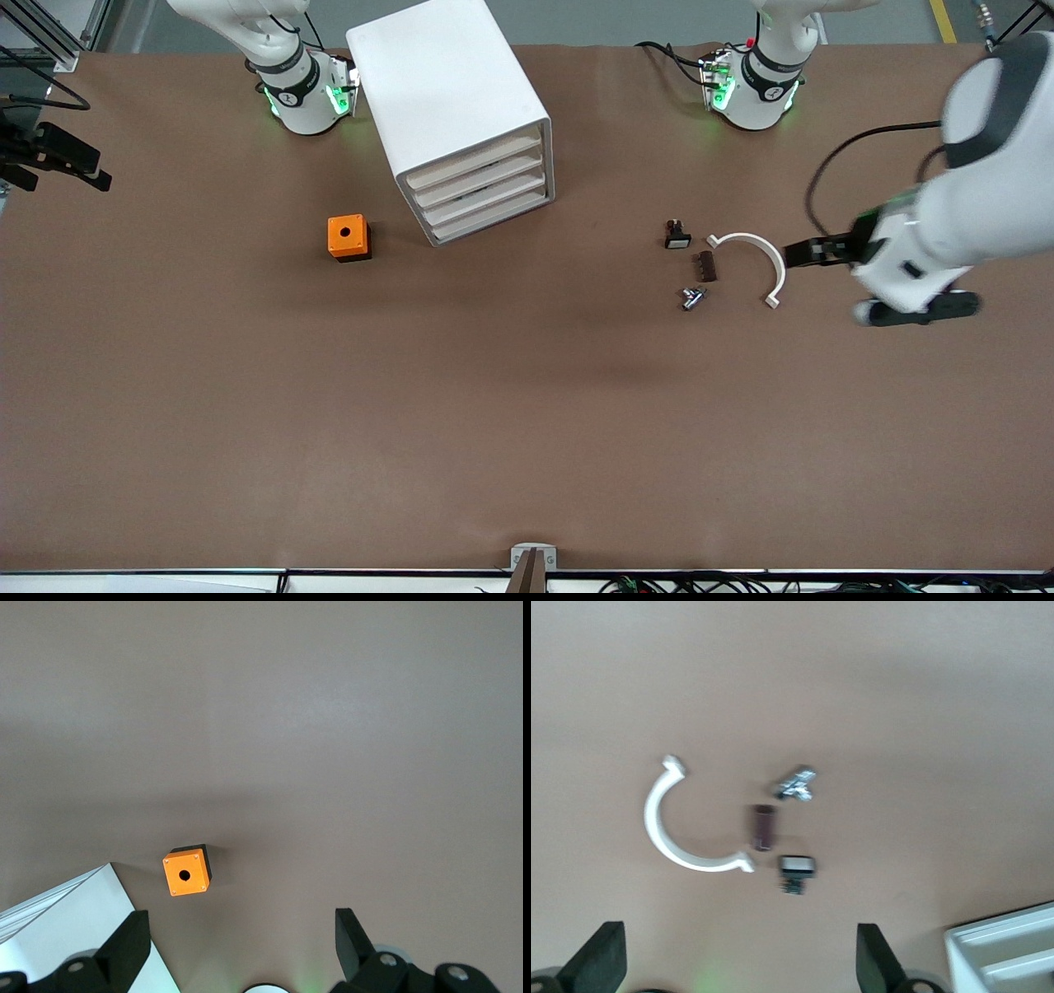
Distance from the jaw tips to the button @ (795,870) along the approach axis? around 39.9 cm
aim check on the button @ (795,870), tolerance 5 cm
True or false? false
